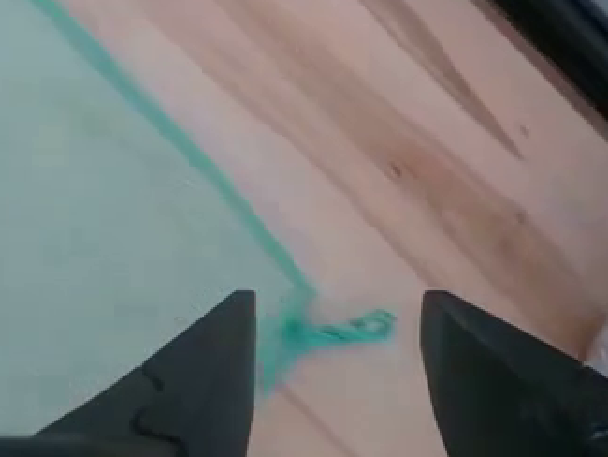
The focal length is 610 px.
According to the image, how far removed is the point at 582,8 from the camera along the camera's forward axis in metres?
0.244

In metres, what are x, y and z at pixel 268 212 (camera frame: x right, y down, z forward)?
(-0.012, -0.005, 0.200)

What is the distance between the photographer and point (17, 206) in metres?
0.175

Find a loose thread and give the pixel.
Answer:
(326, 334)

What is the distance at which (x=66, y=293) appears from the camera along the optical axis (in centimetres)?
17.4

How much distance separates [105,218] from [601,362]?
165 millimetres

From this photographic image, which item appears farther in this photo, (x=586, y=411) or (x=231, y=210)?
(x=231, y=210)

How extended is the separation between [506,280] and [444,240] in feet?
0.090

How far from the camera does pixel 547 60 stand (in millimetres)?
255

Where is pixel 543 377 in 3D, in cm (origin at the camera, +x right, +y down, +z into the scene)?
(2.8, 1.7, 7.3)

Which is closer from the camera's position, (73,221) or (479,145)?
(73,221)

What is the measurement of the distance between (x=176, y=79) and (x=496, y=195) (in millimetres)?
124

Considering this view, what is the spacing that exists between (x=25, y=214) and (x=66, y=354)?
4.3 centimetres

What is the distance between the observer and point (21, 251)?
0.567 ft

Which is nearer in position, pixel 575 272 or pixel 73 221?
pixel 73 221

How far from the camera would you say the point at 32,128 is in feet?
0.596

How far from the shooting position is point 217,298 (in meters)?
0.188

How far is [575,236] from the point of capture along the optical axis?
0.782 ft
